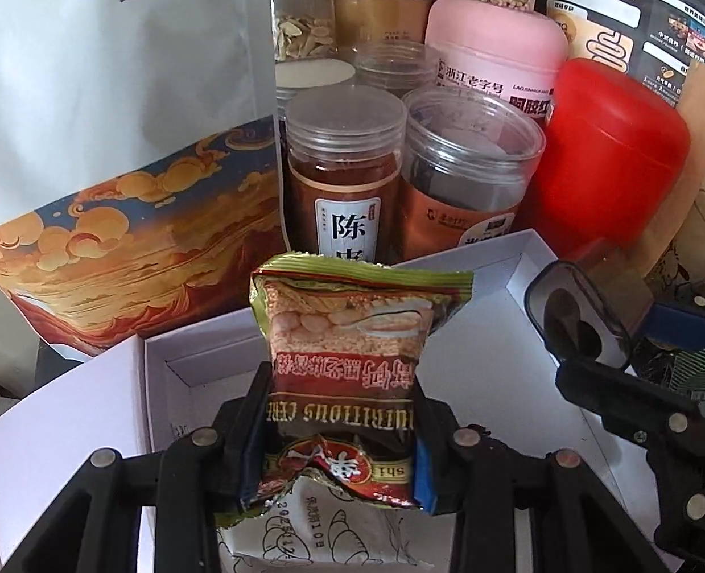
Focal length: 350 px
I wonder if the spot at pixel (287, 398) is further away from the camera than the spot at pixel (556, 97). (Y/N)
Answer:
N
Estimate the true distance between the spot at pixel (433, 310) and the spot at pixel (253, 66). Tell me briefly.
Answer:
Straight line: 10.3 centimetres.
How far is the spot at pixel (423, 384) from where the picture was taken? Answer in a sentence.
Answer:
That's 19.3 centimetres.
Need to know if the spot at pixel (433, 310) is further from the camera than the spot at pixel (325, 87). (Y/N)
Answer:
N
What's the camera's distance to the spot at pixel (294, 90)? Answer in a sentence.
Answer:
It's about 16.8 centimetres away.
